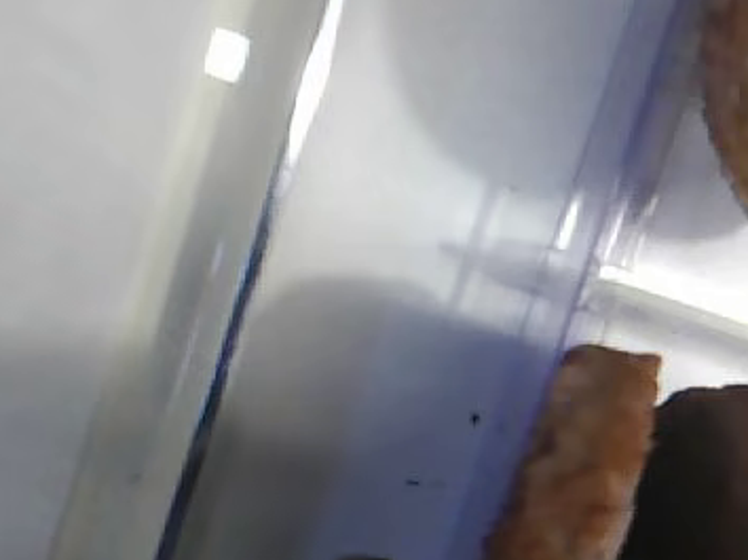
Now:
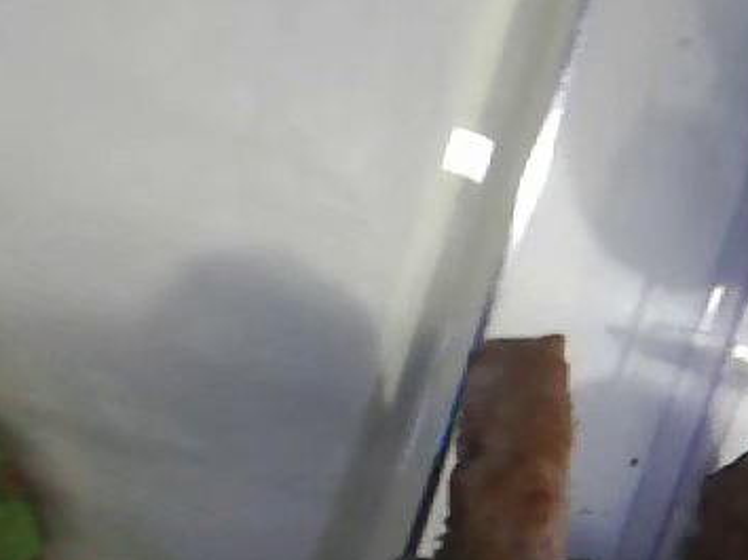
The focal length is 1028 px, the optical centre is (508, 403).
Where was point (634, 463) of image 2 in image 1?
[476, 420]
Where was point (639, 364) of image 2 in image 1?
[480, 292]
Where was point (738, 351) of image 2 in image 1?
[604, 273]
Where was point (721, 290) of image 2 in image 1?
[582, 195]
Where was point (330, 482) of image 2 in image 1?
[70, 451]
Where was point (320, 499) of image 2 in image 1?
[57, 474]
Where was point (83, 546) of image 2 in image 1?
out of view
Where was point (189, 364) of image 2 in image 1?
out of view
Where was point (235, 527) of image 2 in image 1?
out of view
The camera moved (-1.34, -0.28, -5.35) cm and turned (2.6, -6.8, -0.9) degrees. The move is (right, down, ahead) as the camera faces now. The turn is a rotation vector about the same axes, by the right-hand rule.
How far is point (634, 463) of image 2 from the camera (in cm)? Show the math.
Same point in image 1: (476, 420)
Lens distortion: small
With the camera's turn undone = (476, 420) rotated by (-2.6, 6.8, 0.9) degrees = (598, 467)
Disparity in x = 598 - 634 = -36 px
Pixels from centre = 598 - 508 = 90 px
Depth = (focal length * move right - pixels from centre * move ahead) / disparity = (1028 * (-1.34) - 90 * (-5.35)) / (-36) = (-1377.52 - (-481.5)) / (-36) = -896.02 / (-36) = 24.9 cm
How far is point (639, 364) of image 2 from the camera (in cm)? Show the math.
Same point in image 1: (480, 292)
Lens distortion: small
With the camera's turn undone = (480, 292) rotated by (-2.6, 6.8, 0.9) degrees = (604, 339)
Disparity in x = 604 - 639 = -35 px
Pixels from centre = 604 - 508 = 96 px
Depth = (focal length * move right - pixels from centre * move ahead) / disparity = (1028 * (-1.34) - 96 * (-5.35)) / (-35) = (-1377.52 - (-513.6)) / (-35) = -863.92 / (-35) = 24.7 cm
